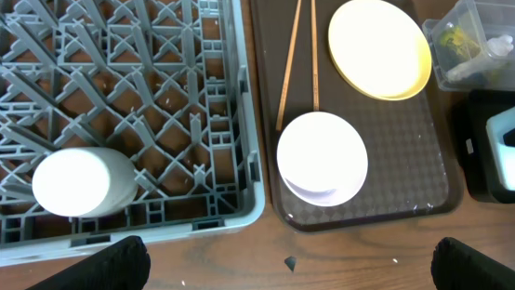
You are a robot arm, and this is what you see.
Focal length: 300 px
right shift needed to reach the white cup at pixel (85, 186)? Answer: No.
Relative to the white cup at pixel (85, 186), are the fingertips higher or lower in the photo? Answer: Lower.
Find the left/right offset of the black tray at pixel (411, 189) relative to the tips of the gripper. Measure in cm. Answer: Right by 18.5 cm.
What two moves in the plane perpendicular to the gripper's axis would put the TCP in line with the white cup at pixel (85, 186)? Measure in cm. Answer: Left by 16.8 cm, then down by 6.7 cm.
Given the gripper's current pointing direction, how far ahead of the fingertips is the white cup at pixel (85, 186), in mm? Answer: Approximately 139 mm.
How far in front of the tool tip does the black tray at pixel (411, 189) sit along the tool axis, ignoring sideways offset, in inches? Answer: Approximately 12.1 in.
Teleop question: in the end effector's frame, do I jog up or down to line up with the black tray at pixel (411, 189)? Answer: Down.
